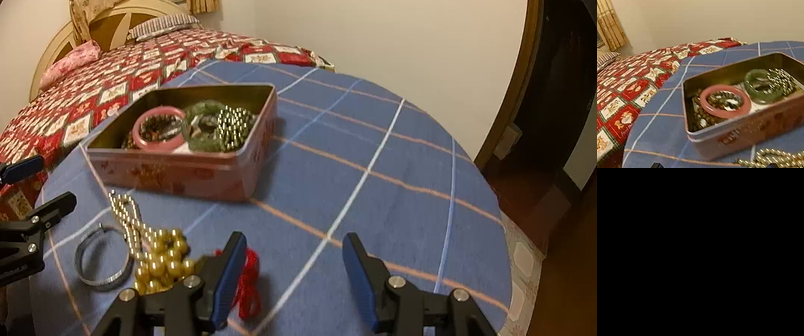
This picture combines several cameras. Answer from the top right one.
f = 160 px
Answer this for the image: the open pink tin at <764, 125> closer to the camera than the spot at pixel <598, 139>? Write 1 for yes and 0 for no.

1

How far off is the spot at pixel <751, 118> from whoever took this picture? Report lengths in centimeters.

About 16.1 centimeters.

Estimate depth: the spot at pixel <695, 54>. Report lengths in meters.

Around 0.588 meters.

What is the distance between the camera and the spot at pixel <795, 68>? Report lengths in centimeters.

It's about 25.3 centimeters away.

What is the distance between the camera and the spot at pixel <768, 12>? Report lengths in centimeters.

The spot at pixel <768, 12> sits about 126.3 centimeters away.

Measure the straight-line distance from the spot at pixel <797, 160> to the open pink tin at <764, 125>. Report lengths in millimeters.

~55 millimeters

